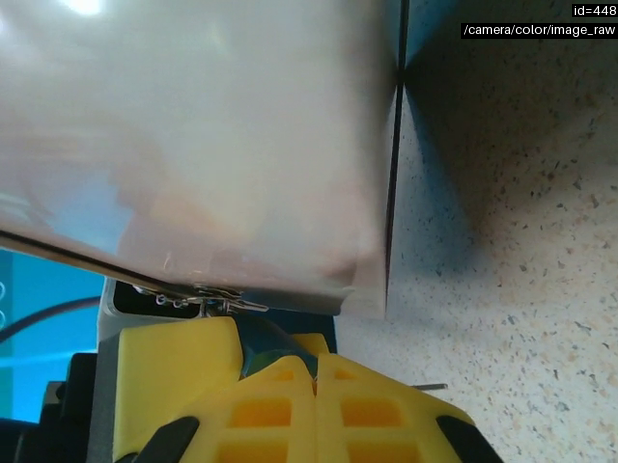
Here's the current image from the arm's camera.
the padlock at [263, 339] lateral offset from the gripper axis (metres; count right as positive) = -0.014
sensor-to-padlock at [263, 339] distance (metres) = 0.101
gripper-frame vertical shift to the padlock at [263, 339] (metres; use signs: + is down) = -0.003
